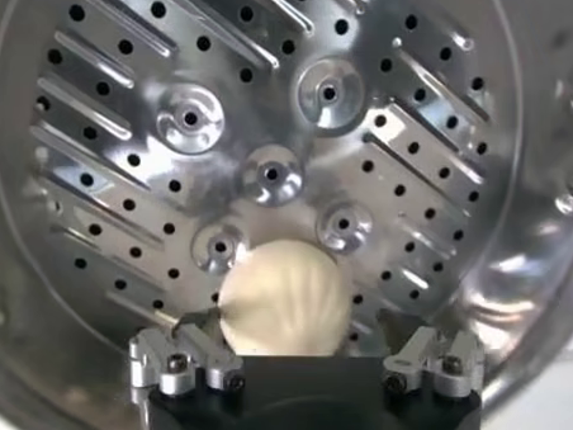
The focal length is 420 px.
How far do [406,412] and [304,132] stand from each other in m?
0.14

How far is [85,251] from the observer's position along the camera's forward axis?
22.8cm

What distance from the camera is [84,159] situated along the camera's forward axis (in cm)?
21.3

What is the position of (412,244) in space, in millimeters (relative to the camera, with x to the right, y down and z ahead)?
(77, 18, 256)

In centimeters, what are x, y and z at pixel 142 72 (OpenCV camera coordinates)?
(-7.1, -6.9, 20.2)

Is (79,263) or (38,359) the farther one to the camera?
(79,263)

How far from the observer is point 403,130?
22.9 centimetres

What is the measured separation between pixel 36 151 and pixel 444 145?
0.22 metres

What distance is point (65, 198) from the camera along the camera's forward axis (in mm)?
218

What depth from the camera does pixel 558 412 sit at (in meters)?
0.42

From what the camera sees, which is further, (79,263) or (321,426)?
(79,263)

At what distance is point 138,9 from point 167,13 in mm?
13

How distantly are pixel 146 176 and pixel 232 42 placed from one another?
0.08m

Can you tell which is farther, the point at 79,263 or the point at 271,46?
the point at 79,263

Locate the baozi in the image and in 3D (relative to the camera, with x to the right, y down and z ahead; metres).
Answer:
(283,301), at (-0.002, 0.049, 0.236)

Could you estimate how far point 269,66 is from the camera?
0.21 meters

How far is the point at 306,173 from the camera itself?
9.07 inches

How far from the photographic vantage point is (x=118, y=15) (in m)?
0.19
